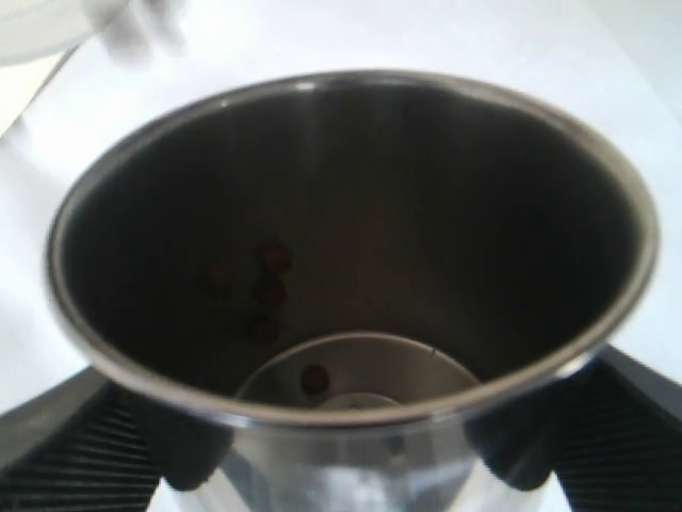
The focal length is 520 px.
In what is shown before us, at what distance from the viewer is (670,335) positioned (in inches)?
10.64

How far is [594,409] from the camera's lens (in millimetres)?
85

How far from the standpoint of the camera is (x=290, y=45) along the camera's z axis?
344 millimetres

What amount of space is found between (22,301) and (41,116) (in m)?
0.140

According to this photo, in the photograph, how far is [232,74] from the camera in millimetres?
355

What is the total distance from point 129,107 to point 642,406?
0.378m

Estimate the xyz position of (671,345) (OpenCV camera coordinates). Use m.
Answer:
(0.169, 0.055, 0.269)

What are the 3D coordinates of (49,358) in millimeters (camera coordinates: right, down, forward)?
(-212, 89, 387)

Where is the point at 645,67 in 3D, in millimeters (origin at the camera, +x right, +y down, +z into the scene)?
(168, -93, 292)

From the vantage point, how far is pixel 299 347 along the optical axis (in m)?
0.144

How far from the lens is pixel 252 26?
1.157ft

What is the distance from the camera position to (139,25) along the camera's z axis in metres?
0.384

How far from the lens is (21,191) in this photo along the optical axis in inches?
15.87

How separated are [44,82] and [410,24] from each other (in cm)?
28.1

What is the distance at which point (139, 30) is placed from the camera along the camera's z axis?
1.257ft

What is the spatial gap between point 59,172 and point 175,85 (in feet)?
0.369

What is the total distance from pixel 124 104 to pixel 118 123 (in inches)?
0.56

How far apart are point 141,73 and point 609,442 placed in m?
0.378
